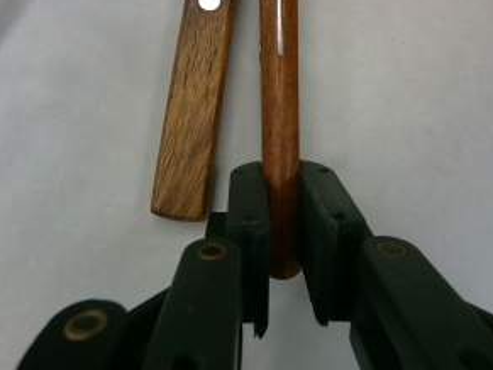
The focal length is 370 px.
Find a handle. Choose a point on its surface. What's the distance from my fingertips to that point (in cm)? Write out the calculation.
Where the fingertips would meet: at (280, 191), depth ≈ 11.4 cm
Handle: at (190, 131), depth ≈ 10.2 cm
Ahead = object depth − fingertip depth = 10.2 − 11.4 = -1.2 cm
Right of the fingertips ≈ -2.6 cm
Down from the fingertips ≈ -1.7 cm
Straight-line distance = √(ahead² + right² + down²) = √((-1.2)² + (-2.6)² + (-1.7)²) = 3.3 cm
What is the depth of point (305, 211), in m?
0.084
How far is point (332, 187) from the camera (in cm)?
8.1
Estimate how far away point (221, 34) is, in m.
0.102
